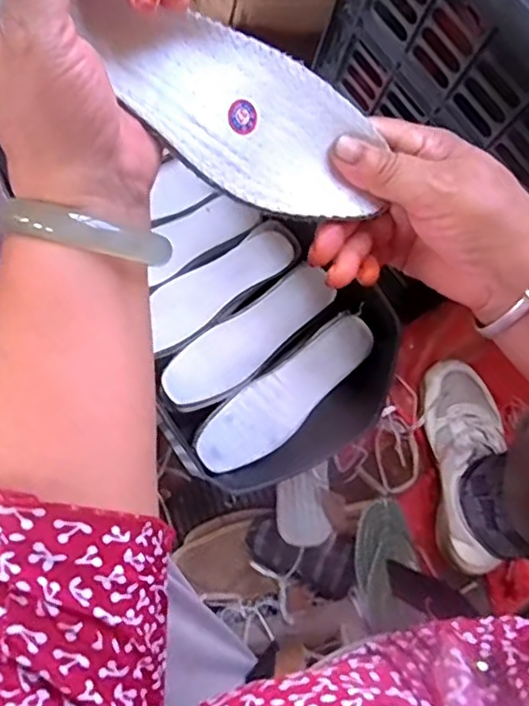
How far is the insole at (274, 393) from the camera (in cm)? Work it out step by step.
Endpoints: (203, 464), (371, 331)
True span ≈ 23.2 cm
Span in the image = √((371 - 203)² + (464 - 331)²) = 214 px
Focal length ≈ 620 px
Distance = focal length · true span / span in the image = 620 · 23.2 / 214 = 67.2 cm
